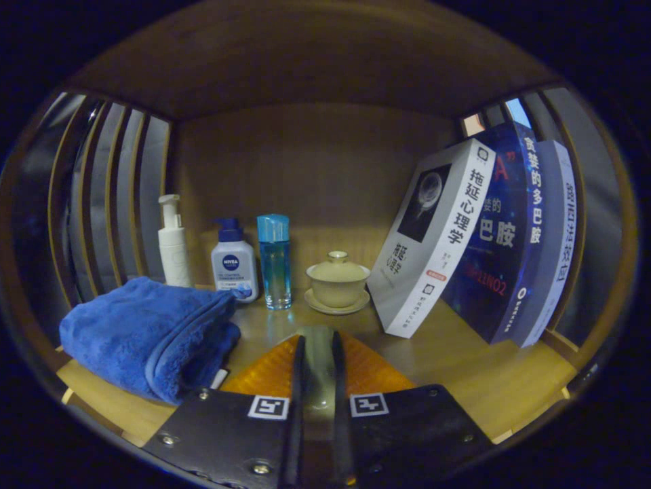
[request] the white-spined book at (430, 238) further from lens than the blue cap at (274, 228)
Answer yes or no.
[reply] no
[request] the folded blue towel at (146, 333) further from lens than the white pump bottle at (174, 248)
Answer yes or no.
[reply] no
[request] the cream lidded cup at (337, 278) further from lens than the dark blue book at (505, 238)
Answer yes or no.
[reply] yes
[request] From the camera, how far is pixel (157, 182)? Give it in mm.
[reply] roughly 285 millimeters
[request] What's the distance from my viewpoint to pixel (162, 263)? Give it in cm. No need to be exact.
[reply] roughly 26 centimeters
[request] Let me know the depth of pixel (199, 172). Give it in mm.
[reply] roughly 317 millimeters
